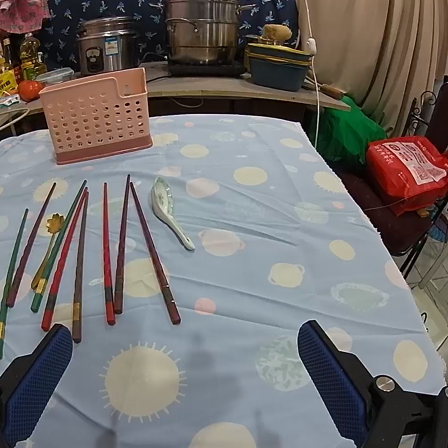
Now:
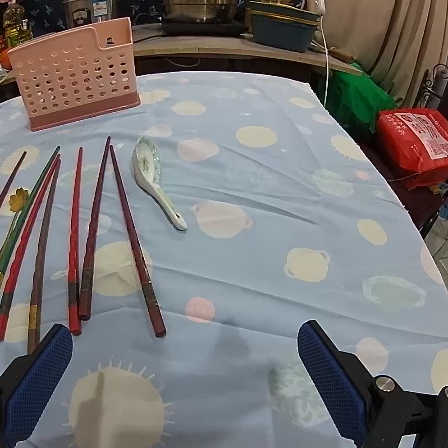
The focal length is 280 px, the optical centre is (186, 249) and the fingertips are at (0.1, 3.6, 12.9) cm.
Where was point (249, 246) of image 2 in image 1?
[243, 262]
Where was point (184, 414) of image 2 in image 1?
[194, 380]
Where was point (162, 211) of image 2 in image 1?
[176, 236]
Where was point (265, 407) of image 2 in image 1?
[255, 377]
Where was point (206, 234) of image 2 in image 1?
[210, 253]
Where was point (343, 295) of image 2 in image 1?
[318, 298]
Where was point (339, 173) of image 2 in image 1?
[318, 204]
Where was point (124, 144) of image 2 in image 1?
[142, 181]
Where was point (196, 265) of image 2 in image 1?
[202, 275]
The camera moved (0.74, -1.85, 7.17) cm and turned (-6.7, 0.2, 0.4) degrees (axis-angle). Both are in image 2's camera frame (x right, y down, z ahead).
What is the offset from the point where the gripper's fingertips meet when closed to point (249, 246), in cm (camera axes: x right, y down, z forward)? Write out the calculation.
In image 1: (243, 262)
Lens distortion: small
With the camera's turn undone = (243, 262) rotated by (6.7, -0.2, -0.4) degrees = (242, 229)
Shift in y = 229 - 246 = -17 px
Pixels from centre = 229 - 249 = -20 px
Depth = (focal length * move down - pixels from centre * move ahead) / shift = (280 * (-1.85) - (-20) * 7.17) / (-17) = (-518 - (-143.4)) / (-17) = -374.6 / (-17) = 22.0 cm
Right of the camera = (x - centre x) * depth / focal length = (249 - 186) * 22.0 / 280 = 5.0 cm
Down from the camera = (y - centre y) * depth / focal length = (246 - 249) * 22.0 / 280 = -0.2 cm
Offset = (right, down, depth) - fingertips = (5.0, -0.2, 22.0) - (0.1, 3.6, 12.9) = (4.9, -3.8, 9.1) cm
Between the fingers? no
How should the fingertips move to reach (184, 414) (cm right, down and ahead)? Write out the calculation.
In image 1: (194, 380)
Lens distortion: too large to triangulate
Depth ~ 14.4 cm
Right of the camera ~ -0.1 cm
Down from the camera ~ 9.7 cm
Offset = (right, down, depth) - fingertips = (-0.1, 9.7, 14.4) - (0.1, 3.6, 12.9) = (-0.2, 6.1, 1.5) cm
Between the fingers? no
